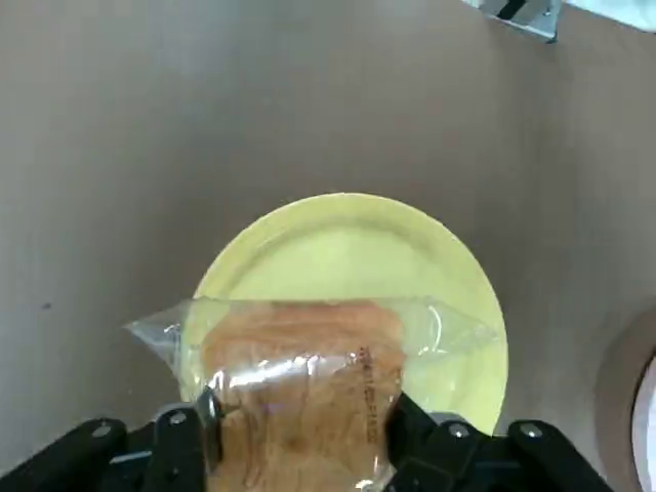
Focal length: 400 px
### The bread pack at (302, 383) vs the surface at (601, 349), which is nearer the lens?
the bread pack at (302, 383)

### From where this photo was taken, how far away is the yellow plate at (410, 267)?
0.247 m

### Depth estimate for the surface at (434, 130), please.
0.269 m

### What's the depth to the surface at (66, 226)?
0.229 m

### Range to the surface at (550, 144)?
0.281 m

### Tell me the distance between the camera and the surface at (365, 166).
0.259 m

### Straight-line distance, the yellow plate at (410, 267) to the bread pack at (302, 383)?
0.150 m

